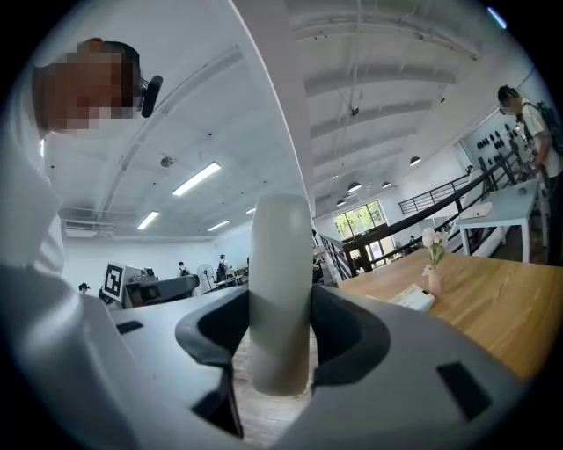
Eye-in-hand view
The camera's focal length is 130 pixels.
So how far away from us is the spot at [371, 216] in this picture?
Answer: 671.0 cm
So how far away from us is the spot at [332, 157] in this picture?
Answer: 454.4 cm
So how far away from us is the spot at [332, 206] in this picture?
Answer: 701.5 cm
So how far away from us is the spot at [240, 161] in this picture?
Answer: 345.4 cm
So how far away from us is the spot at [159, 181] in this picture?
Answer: 276.2 cm
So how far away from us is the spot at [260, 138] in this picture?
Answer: 291.6 cm
